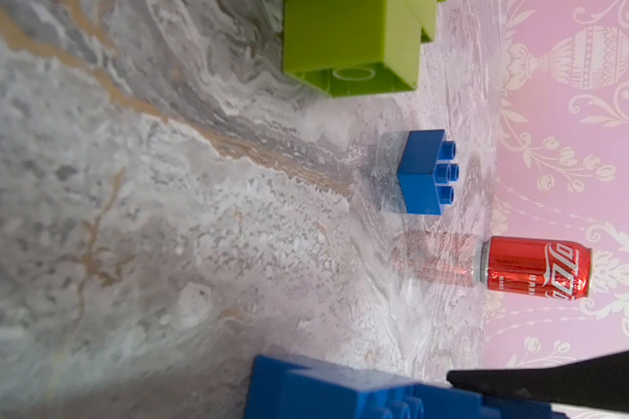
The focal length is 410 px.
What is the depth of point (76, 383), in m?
0.07
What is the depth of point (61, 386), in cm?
7.1
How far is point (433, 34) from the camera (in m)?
0.14
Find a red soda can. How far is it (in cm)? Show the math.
Pixel: (536, 267)
Edge pixels: (532, 294), (538, 240)
Size in pixels = √((538 − 532)² + (294 − 240)²) = 54 px
Real size ≈ 6.1 cm
Depth = focal length × real size ÷ size in pixels = 410 × 6.1 ÷ 54 = 46.3 cm
